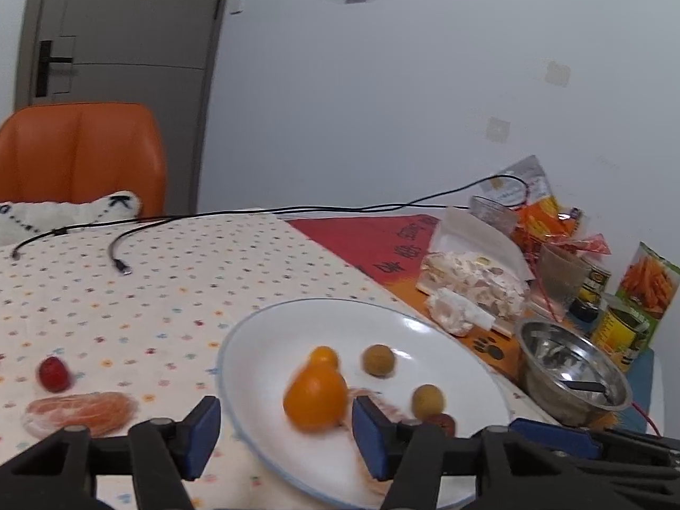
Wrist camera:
If the red fruit seen at column 53, row 374 got shoved away from the small brownish-green round fruit seen at column 378, row 360, would it move to the right from the camera's view? Answer in JSON.
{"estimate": "no"}
If the photo were cut along a vertical line running between the orange seen at column 317, row 396 and the red fruit seen at column 53, row 374, which piece would hold the orange seen at column 317, row 396, the left or right one? Answer in JSON.
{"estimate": "right"}
